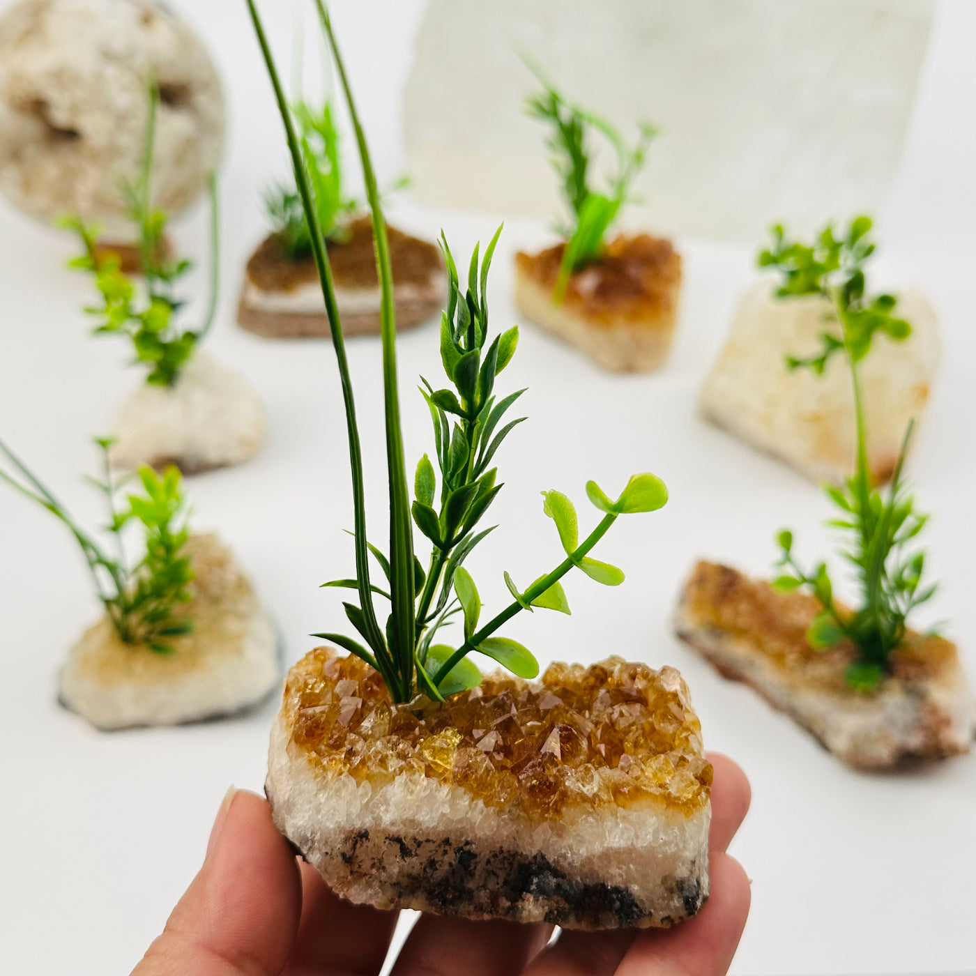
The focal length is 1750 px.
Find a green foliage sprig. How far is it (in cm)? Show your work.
Position in the image: (856, 498)
Endpoints: (832, 229), (875, 685)
Apparent size = sqrt((875 - 832)^2 + (685 - 229)^2) = 458 px
Actual size: about 9.4 cm
Distance = focal length * actual size / apparent size = 1750 * 9.4 / 458 = 35.9 cm
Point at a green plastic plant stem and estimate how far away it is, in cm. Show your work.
Position in the image: (882, 539)
Endpoints: (885, 656), (910, 420)
Apparent size = sqrt((910 - 885)^2 + (656 - 420)^2) = 237 px
Actual size: about 4.6 cm
Distance = focal length * actual size / apparent size = 1750 * 4.6 / 237 = 34.0 cm
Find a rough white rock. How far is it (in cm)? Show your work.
Position in the image: (483, 849)
Endpoints: (272, 810), (705, 885)
Apparent size = sqrt((705 - 272)^2 + (885 - 810)^2) = 439 px
Actual size: about 6.5 cm
Distance = focal length * actual size / apparent size = 1750 * 6.5 / 439 = 25.9 cm
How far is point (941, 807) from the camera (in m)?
0.349
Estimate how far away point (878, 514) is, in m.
0.347
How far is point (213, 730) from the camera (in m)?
0.358
